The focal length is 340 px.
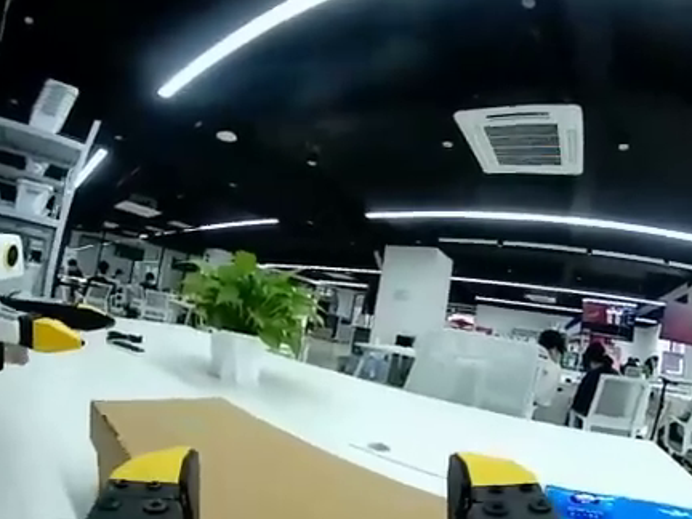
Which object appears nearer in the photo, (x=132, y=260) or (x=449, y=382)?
(x=449, y=382)

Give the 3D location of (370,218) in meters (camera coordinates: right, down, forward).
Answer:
(0.353, -0.577, 4.732)

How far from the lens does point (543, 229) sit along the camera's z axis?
13.350 feet

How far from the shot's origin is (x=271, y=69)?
88.93 inches

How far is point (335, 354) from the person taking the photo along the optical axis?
5.055 metres

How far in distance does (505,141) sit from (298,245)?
3.662 meters

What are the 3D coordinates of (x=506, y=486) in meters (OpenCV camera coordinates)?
(0.048, 0.061, 0.071)

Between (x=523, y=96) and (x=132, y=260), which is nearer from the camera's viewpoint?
(x=523, y=96)

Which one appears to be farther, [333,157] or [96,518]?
[333,157]

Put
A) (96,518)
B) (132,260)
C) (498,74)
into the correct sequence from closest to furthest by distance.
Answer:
1. (96,518)
2. (498,74)
3. (132,260)

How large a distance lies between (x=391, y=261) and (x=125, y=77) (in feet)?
14.646

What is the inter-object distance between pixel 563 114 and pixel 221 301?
7.636 feet

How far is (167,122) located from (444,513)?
3753 mm

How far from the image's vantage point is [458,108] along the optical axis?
7.460ft

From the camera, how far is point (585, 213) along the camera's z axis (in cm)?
300.2

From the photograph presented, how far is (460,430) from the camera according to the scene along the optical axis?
0.682m

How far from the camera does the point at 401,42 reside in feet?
5.990

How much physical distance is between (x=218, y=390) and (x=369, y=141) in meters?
2.770

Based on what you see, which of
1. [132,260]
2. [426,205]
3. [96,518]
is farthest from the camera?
[132,260]

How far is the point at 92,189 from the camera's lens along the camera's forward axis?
4141mm

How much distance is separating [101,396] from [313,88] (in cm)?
256.9

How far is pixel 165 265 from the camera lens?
193.21 inches

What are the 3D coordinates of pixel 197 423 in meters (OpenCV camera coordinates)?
(-0.123, 0.136, 0.239)
